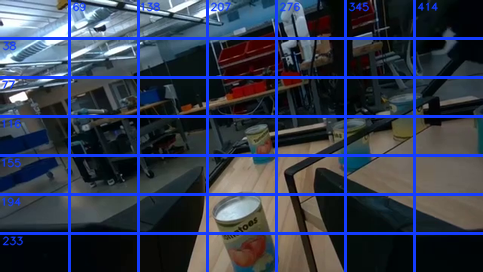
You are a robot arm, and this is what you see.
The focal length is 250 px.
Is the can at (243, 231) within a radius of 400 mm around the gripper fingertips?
Yes.

